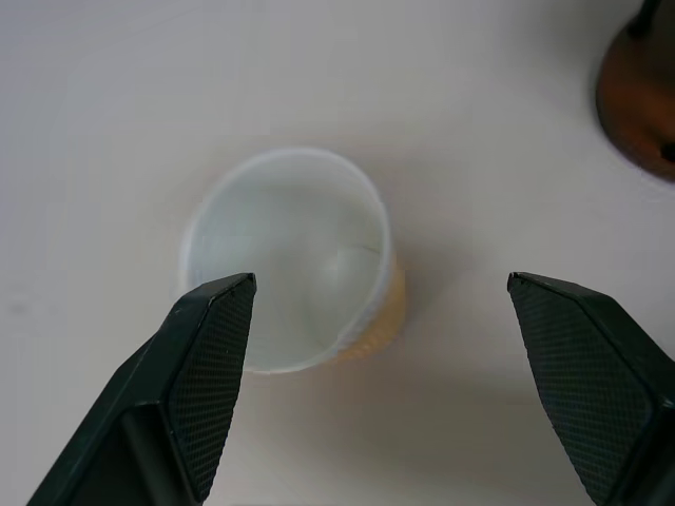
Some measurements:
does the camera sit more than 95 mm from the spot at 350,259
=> yes
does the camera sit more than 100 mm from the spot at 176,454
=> no
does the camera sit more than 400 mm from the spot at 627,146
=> no
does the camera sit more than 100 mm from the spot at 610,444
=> no
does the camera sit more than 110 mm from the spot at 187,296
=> no
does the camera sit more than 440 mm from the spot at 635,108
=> no
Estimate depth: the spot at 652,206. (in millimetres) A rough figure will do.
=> 175
